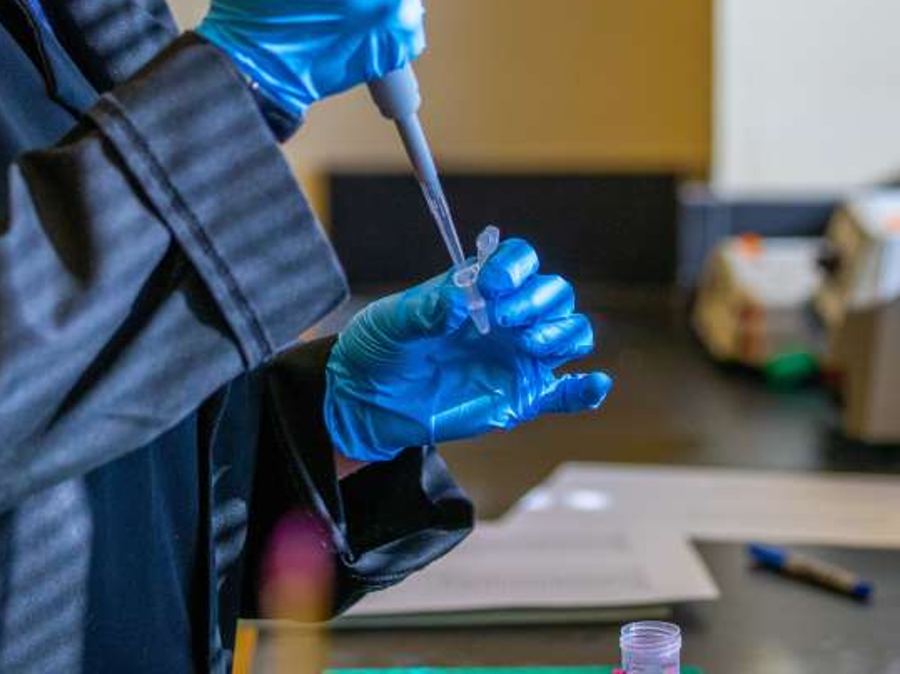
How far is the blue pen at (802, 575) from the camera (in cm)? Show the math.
Edges: (746, 551), (873, 592)
Actual size across the line of sight ≈ 7.5 cm
Size in the image = √((873 − 746)² + (592 − 551)²) = 133 px
Focal length ≈ 4490 px
Distance from the camera = focal length × actual size / size in the image = 4490 × 7.5 / 133 = 253.2 cm
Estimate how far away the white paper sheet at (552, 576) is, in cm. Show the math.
Edges: (357, 604), (719, 594)
Actual size across the line of sight ≈ 20.1 cm
Size in the image = √((719 − 357)² + (604 − 594)²) = 362 px
Distance from the camera = focal length × actual size / size in the image = 4490 × 20.1 / 362 = 249.3 cm
